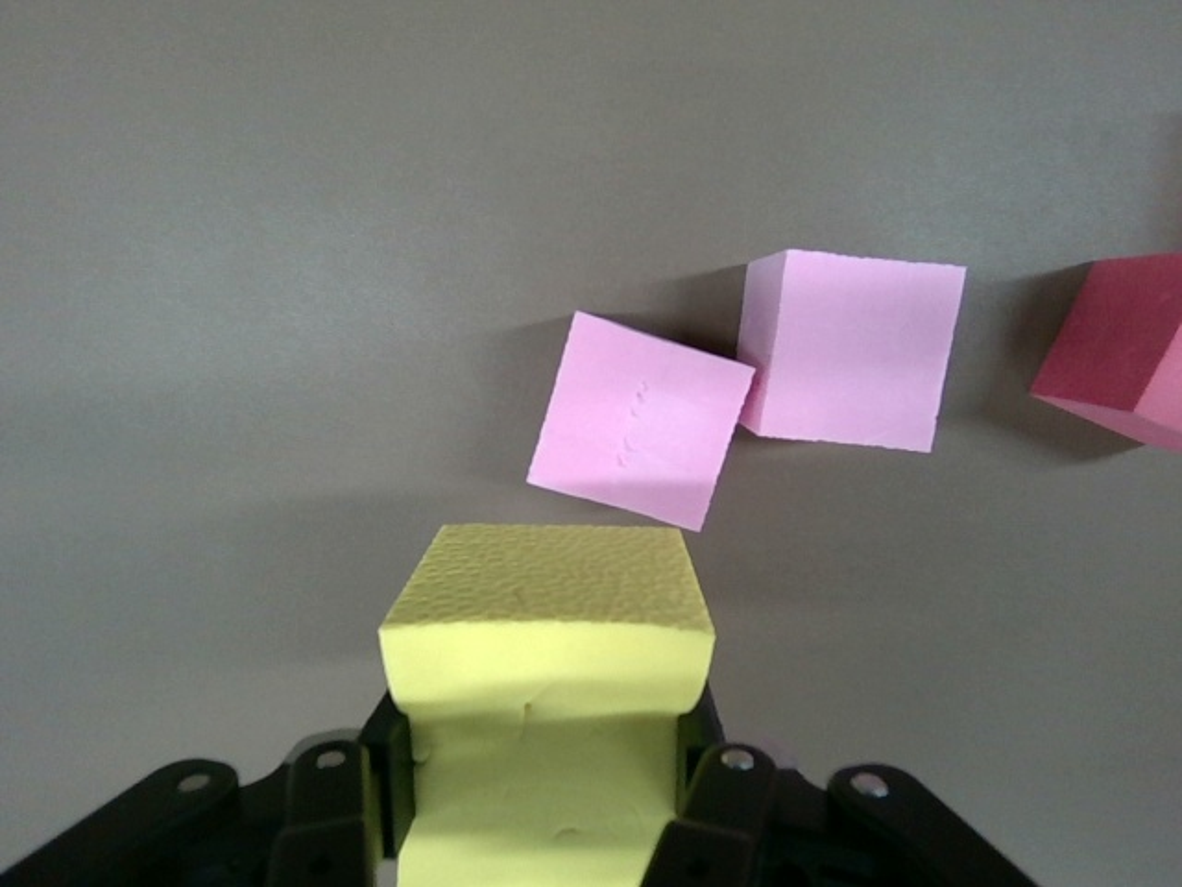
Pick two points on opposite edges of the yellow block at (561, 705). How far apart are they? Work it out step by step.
Actual size ≈ 5.4 cm
Edge pixels: (399, 705), (691, 705)
Size in pixels = 691 − 399 = 292 px
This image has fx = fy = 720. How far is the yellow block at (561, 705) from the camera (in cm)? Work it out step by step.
Depth = focal length × actual size ÷ size in pixels = 720 × 5.4 ÷ 292 = 13.3 cm
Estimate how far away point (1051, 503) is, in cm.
31.0
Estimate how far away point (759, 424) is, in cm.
24.4
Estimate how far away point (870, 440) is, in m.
0.24
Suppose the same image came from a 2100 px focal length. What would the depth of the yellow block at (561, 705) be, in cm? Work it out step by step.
Depth = focal length × actual size ÷ size in pixels = 2100 × 5.4 ÷ 292 = 38.8 cm
